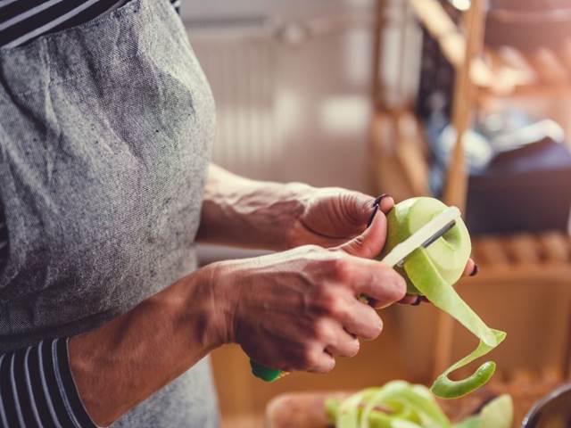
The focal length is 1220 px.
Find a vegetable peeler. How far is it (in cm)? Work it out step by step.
Position in the image: (391, 262)
Edges: (257, 376), (457, 209)
Size in pixels = √((457 - 257)² + (376 - 209)²) = 261 px
Real size ≈ 18.0 cm
Depth = focal length × real size / size in pixels = 1220 × 18.0 / 261 = 84.1 cm
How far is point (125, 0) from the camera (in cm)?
91.1
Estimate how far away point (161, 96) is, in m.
0.91
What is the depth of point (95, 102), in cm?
88.5
